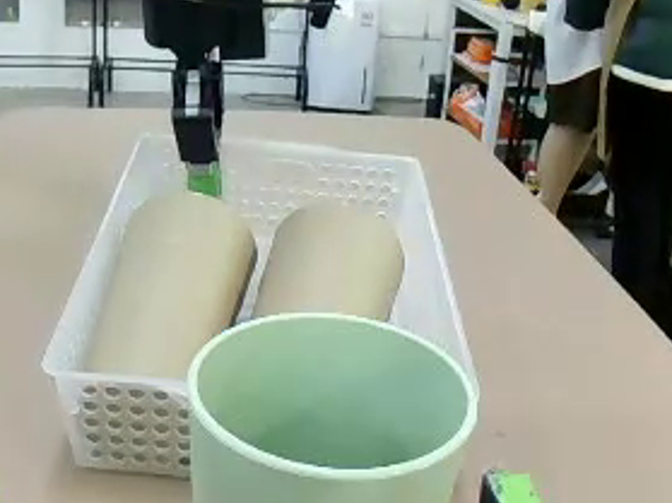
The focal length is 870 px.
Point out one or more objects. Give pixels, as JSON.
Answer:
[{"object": "green cup", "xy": [331, 465]}]

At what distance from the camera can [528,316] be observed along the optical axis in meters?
0.65

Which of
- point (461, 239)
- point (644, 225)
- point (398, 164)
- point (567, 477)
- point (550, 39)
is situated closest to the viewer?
point (567, 477)

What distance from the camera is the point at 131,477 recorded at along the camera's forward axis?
44.2 centimetres

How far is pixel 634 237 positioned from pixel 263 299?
180.1 cm

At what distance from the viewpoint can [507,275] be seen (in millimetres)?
714

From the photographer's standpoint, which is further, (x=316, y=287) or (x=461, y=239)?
(x=461, y=239)

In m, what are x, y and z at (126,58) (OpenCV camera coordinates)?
(-1.041, -0.971, 4.220)

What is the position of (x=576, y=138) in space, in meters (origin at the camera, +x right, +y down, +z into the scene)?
(0.720, -0.330, 2.517)

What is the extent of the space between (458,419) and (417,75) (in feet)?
14.24

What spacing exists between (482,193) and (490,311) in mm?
259

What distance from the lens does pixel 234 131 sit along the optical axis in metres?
1.00

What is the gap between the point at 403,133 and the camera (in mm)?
1056

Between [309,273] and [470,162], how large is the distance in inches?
20.45

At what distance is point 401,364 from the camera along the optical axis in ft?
0.94

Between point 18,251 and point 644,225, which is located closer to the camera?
point 18,251

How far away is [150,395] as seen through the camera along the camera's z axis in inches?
15.95

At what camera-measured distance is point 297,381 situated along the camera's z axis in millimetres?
292
